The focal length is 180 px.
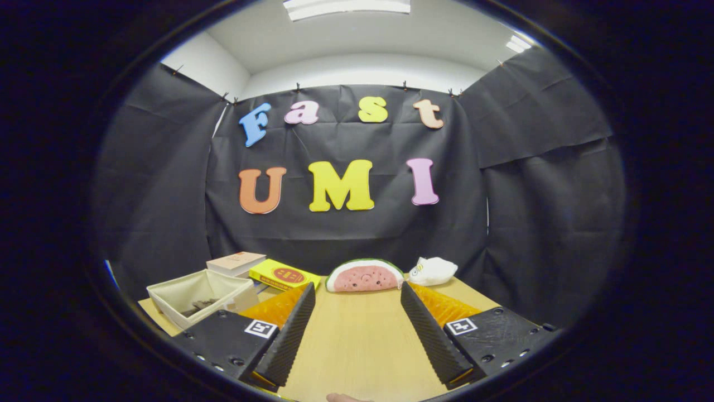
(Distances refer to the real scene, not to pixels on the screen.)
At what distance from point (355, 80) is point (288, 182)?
3.366 feet

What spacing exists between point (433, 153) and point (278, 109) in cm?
112.2

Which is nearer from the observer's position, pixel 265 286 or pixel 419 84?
pixel 265 286

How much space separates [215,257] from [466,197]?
5.599 feet

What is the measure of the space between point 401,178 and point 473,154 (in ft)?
1.788

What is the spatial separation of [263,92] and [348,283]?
165.6 cm

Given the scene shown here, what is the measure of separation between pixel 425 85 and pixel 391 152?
2.688ft

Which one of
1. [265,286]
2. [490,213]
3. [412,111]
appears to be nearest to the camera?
[265,286]

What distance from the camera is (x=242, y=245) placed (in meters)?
0.906

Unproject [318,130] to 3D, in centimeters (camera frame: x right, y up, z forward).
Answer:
(-26.9, 51.7, 100.6)

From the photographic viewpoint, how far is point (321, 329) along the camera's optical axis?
0.359 m

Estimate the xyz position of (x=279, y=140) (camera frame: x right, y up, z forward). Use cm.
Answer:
(-52.8, 46.1, 99.8)

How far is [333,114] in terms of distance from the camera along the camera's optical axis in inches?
40.37

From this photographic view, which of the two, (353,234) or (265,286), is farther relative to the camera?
(353,234)

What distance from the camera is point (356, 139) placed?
39.78 inches

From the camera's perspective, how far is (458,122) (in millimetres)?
1011

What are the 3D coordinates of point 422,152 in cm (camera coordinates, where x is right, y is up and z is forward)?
(36.3, 35.4, 100.3)

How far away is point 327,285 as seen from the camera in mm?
614

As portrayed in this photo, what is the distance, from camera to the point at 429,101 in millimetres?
1046

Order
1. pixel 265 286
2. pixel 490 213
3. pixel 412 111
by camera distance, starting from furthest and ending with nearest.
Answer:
pixel 412 111 > pixel 490 213 > pixel 265 286

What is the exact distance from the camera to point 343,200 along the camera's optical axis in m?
0.978

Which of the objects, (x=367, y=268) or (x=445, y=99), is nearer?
(x=367, y=268)

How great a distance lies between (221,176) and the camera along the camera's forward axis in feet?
2.984
